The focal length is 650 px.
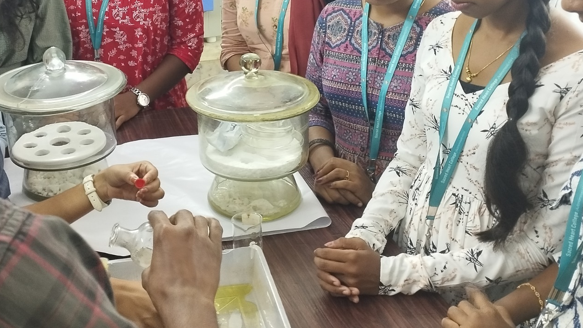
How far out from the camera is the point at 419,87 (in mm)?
1528

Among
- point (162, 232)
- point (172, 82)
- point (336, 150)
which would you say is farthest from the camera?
point (172, 82)

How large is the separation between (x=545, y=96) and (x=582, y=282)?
359mm

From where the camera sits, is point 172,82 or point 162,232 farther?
point 172,82

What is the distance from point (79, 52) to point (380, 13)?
1.06 m

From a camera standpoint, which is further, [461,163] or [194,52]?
[194,52]

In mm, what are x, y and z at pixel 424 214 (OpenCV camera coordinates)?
(291, 110, 1464)

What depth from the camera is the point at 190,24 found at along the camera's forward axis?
2.31 meters

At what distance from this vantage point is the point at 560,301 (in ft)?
3.87

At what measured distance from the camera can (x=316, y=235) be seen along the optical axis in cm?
148

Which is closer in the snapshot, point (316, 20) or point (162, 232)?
point (162, 232)

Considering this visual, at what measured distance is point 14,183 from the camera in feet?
5.37

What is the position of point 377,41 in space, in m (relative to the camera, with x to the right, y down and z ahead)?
(0.23, -0.34, 1.79)

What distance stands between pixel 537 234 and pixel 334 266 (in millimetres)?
401

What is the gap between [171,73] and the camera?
7.48ft

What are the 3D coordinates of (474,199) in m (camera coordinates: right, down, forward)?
(0.37, 0.07, 1.38)

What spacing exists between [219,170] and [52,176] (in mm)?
425

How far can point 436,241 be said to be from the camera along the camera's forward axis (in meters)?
1.45

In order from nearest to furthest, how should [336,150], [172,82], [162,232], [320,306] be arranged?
[162,232], [320,306], [336,150], [172,82]

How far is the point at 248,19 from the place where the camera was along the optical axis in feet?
7.90

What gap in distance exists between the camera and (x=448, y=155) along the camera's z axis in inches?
55.5

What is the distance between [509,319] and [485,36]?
597 millimetres

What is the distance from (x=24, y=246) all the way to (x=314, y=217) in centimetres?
109
